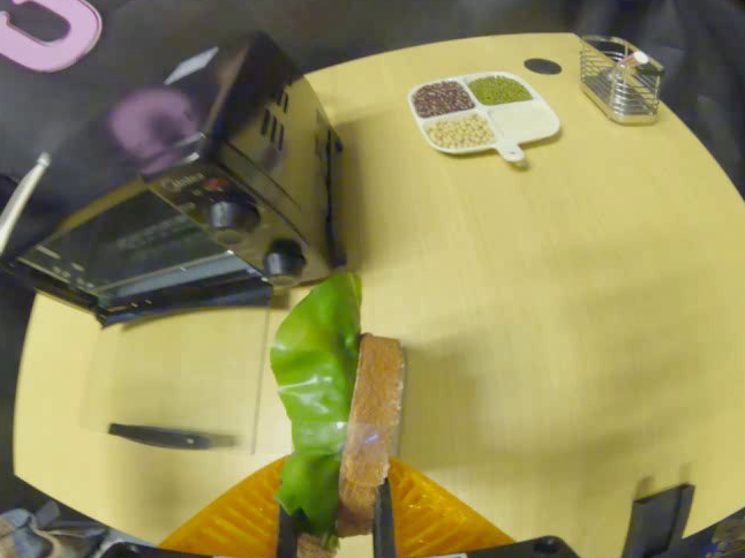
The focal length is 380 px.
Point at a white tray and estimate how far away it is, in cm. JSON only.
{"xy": [520, 121], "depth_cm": 34.1}
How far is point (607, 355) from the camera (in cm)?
25.1
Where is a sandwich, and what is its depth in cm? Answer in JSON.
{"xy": [346, 427], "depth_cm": 11.6}
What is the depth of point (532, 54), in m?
0.394
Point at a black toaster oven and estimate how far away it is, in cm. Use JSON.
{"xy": [167, 217], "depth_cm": 25.5}
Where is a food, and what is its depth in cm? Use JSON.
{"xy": [459, 133], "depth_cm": 36.0}
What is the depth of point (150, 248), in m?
0.309
